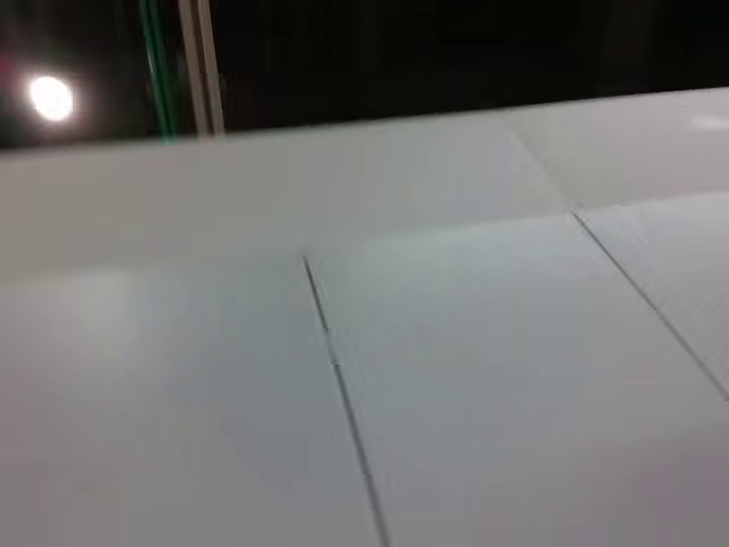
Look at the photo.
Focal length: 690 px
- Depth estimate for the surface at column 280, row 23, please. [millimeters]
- It's roughly 2938 mm from the lens.
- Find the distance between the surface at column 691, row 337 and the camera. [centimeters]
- The surface at column 691, row 337 sits about 81.5 cm away.
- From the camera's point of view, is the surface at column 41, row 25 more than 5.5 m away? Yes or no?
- No
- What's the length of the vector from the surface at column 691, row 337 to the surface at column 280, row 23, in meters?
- The distance is about 2.527 m.
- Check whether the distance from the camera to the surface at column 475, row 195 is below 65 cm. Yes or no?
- No
